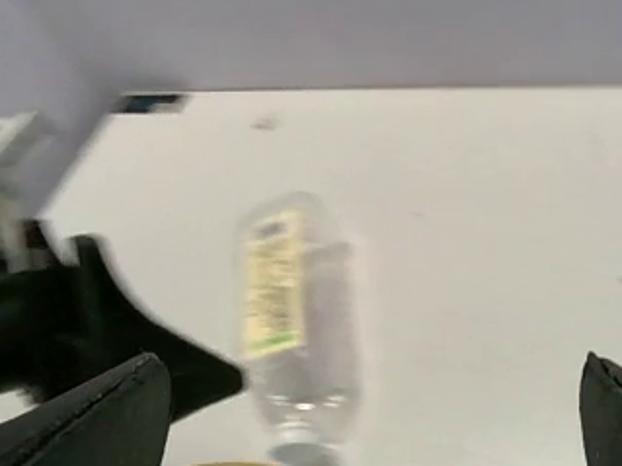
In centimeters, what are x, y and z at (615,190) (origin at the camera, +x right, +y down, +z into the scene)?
(25.8, -3.7, 62.7)

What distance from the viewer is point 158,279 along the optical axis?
2.656 ft

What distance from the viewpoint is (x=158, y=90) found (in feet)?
3.361

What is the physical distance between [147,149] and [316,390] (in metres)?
0.452

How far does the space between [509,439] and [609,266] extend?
163 mm

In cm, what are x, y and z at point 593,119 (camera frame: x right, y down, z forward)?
(25.9, -10.4, 68.5)

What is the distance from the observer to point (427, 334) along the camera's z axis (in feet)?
2.041

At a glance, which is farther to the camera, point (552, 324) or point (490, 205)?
point (490, 205)

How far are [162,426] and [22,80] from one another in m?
0.930

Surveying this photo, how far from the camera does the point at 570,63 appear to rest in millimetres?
699

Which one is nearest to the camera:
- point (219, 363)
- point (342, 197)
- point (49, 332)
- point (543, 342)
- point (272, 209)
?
point (49, 332)

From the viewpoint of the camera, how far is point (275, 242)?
2.124ft

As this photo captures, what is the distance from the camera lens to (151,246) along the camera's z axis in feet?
2.788

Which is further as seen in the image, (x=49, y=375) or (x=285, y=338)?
(x=285, y=338)

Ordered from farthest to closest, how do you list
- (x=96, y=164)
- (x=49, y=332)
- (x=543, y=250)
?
1. (x=96, y=164)
2. (x=543, y=250)
3. (x=49, y=332)

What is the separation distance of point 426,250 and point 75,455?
23.02 inches

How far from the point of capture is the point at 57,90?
103.4cm

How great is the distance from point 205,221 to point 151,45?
25.2cm

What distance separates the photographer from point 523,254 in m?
0.630

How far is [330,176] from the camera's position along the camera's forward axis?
794 millimetres

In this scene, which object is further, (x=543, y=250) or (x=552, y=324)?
(x=543, y=250)

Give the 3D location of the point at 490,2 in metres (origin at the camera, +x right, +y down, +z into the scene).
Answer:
(0.161, -0.206, 0.687)

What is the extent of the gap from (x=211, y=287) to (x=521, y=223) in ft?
1.019
